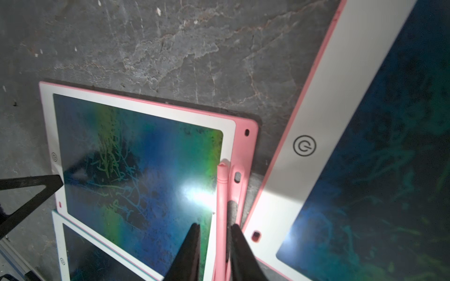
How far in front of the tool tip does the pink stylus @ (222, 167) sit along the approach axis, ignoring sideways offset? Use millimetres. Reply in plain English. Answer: The pink stylus @ (222, 167) lies ahead of the gripper tips, along the gripper axis, by 37 mm.
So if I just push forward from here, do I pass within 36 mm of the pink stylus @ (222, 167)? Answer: Yes.
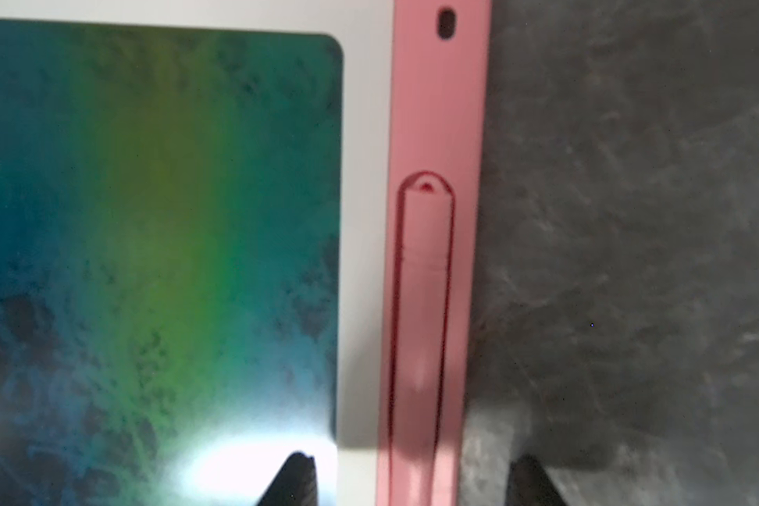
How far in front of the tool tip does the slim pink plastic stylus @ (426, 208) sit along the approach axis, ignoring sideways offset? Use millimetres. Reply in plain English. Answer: The slim pink plastic stylus @ (426, 208) lies ahead of the gripper tips, along the gripper axis, by 18 mm.
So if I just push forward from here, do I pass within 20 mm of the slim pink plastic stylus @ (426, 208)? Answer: No.
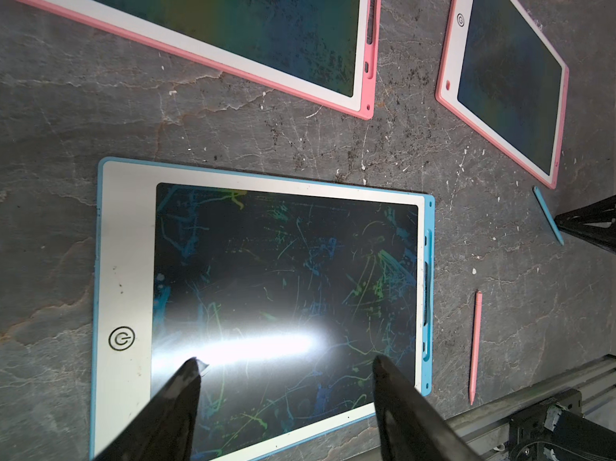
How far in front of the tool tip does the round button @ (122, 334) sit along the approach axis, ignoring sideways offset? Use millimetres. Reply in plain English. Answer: The round button @ (122, 334) lies ahead of the gripper tips, along the gripper axis, by 48 mm.
